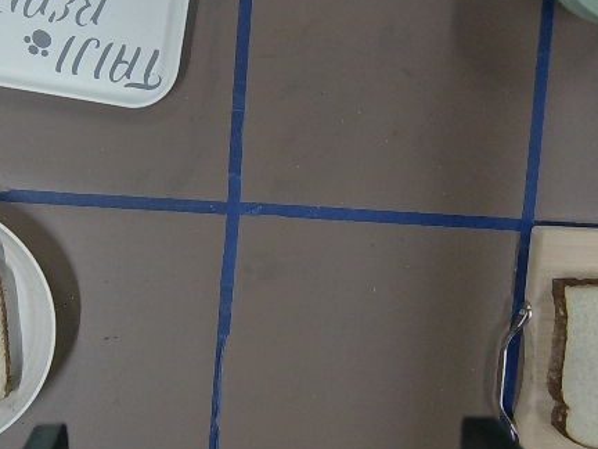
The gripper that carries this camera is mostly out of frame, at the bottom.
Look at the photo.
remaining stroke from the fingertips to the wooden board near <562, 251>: 348mm
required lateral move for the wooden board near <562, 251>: right
